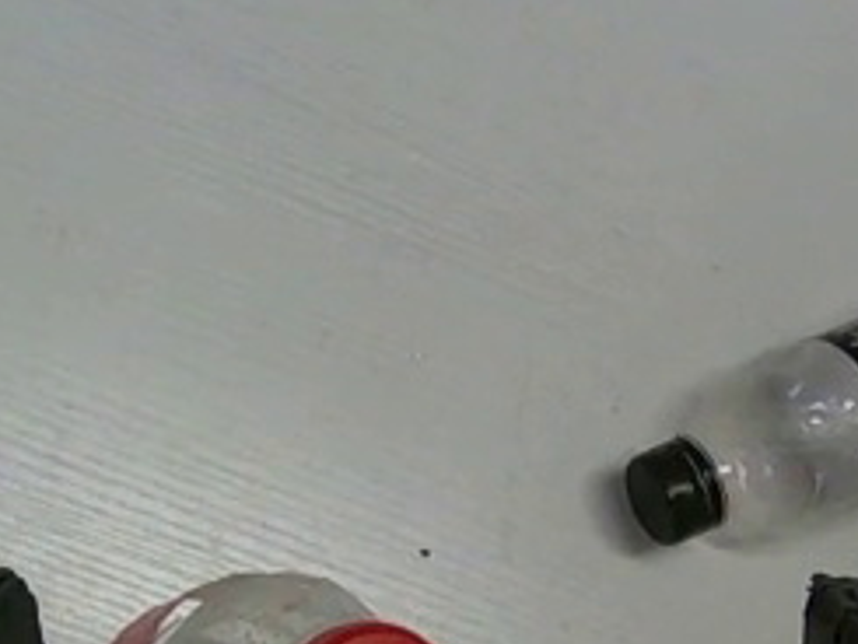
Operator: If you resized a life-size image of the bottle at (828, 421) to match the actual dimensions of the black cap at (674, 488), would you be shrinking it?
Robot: yes
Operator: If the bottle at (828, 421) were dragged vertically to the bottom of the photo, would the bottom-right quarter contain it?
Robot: yes
